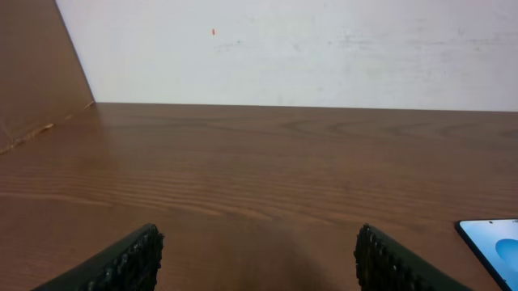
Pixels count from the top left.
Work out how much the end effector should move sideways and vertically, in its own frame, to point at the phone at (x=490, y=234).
right by 24.7 centimeters and down by 13.7 centimeters
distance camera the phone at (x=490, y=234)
28.0 centimeters
